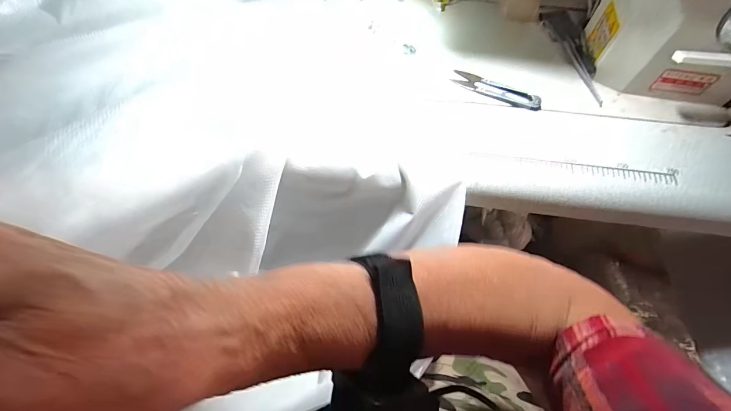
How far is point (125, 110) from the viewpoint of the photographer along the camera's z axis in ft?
1.217

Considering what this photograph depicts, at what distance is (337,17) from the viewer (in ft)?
1.402

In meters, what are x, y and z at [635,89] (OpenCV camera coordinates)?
(0.286, -0.123, 0.392)

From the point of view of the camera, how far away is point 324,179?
38.1 centimetres

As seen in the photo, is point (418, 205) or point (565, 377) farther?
point (418, 205)

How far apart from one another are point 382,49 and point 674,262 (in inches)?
23.49

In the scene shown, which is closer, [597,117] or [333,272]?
[333,272]

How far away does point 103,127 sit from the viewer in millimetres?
364

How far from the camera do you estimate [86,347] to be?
0.302 ft

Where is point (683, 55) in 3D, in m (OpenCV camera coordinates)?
(0.282, -0.133, 0.328)

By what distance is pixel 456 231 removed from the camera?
0.358 metres

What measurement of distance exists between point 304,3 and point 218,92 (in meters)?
0.140

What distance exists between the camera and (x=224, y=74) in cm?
40.4

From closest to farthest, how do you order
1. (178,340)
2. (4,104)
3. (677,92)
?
(178,340) < (4,104) < (677,92)

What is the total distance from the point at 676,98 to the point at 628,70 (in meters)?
0.066

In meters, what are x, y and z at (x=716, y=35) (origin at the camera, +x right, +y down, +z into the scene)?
(0.306, -0.148, 0.322)

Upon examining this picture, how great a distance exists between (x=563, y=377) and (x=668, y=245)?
0.609 metres

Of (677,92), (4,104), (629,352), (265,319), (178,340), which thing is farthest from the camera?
(677,92)

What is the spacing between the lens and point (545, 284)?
0.701 feet

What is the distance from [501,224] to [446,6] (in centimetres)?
29.8

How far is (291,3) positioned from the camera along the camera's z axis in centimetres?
41.4

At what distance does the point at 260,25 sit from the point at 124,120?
0.569 feet
